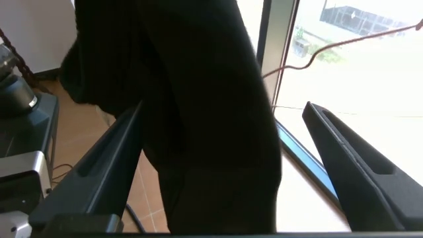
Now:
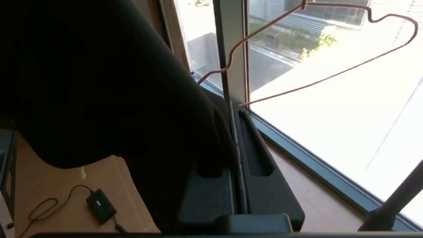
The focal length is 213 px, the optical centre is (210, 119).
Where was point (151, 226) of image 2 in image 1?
[156, 212]
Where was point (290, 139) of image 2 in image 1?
[312, 153]
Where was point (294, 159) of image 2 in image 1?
[313, 175]
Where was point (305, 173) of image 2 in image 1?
[322, 192]
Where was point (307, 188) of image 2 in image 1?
[321, 208]
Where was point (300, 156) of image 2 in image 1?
[320, 173]
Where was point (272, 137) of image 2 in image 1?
[294, 148]
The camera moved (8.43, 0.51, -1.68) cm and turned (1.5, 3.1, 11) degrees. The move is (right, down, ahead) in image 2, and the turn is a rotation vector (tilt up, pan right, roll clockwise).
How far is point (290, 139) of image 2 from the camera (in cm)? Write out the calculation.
Match in image 1: (312, 153)
Lens distortion: small
Corrected for the turn = (312, 153) rotated by (-1.5, -3.1, -11) degrees = (304, 139)
Shift in x = 304 − 290 = 14 px
Pixels from centre = 304 − 210 = 94 px
Depth = (focal length × move right − pixels from centre × move ahead) ÷ shift = (213 × 8.43 − 94 × (-1.68)) ÷ 14 = (1795.59 − (-157.92)) ÷ 14 = 1953.51 ÷ 14 = 139.5 cm
